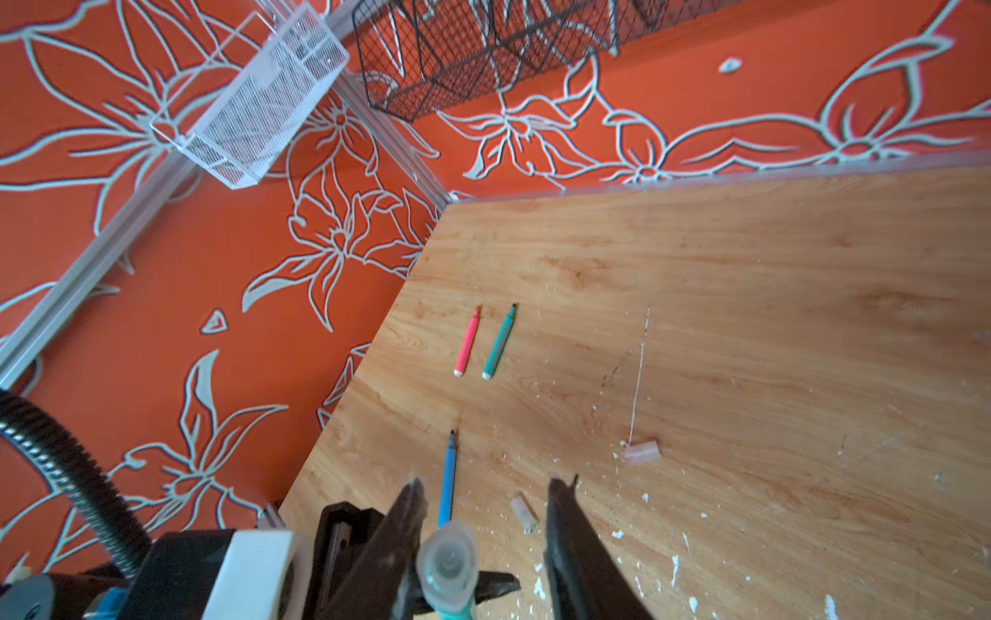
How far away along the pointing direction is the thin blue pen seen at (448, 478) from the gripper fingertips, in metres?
~0.262m

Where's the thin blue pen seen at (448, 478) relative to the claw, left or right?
Left

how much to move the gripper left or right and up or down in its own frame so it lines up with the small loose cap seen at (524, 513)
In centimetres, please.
5.1cm to the right; 30.4cm down

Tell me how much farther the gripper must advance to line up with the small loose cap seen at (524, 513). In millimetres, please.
~196mm

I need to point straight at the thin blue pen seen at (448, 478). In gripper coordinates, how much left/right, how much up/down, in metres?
0.045m to the left; 0.332m down

